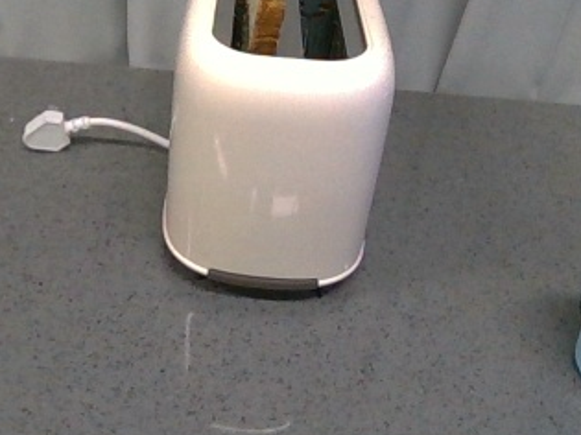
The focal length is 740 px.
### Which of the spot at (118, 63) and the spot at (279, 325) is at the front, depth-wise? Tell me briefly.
It looks like the spot at (279, 325) is nearer.

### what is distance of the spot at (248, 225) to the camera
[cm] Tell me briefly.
Roughly 44.9 cm from the viewpoint.

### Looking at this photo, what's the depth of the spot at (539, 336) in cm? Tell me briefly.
The spot at (539, 336) sits about 50.3 cm away.

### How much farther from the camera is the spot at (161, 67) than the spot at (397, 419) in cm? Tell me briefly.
I'd say 27.9 cm.

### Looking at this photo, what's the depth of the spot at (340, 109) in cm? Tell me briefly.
Estimated at 40.4 cm.

